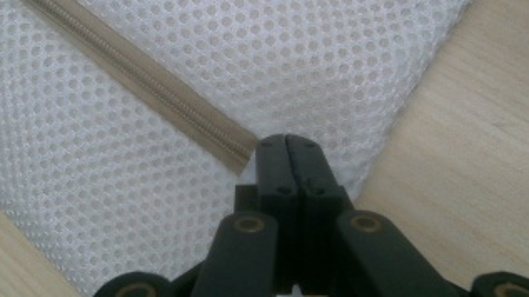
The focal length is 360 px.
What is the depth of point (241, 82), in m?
0.112
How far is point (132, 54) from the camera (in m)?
0.120
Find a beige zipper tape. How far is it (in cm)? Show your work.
Location: (142, 75)
Endpoints: (92, 59), (113, 31)
Apparent size = √((113 - 92)² + (59 - 31)²) = 35 px
Physical size ≈ 1.2 cm
Distance = focal length × physical size / apparent size = 360 × 1.2 / 35 = 12.3 cm
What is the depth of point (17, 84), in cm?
12.4
